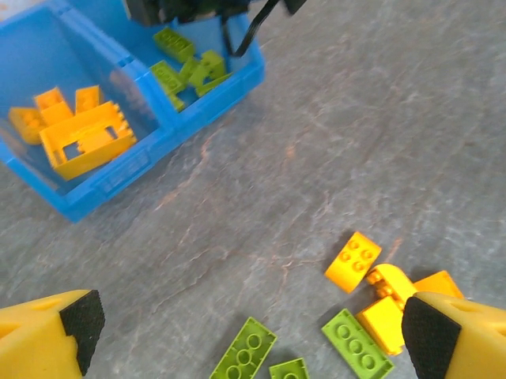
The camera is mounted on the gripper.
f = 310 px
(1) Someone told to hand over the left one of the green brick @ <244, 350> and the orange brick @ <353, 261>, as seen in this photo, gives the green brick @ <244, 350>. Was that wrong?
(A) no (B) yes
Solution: A
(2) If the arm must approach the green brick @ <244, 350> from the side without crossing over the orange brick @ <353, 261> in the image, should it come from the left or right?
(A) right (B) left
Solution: B
